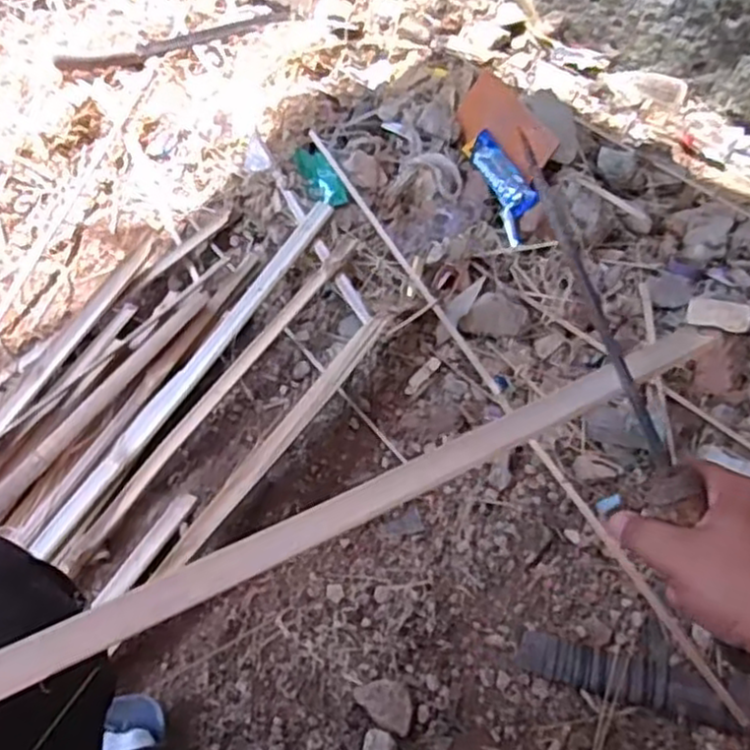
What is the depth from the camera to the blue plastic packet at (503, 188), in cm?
109.8
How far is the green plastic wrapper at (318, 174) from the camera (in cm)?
111.4
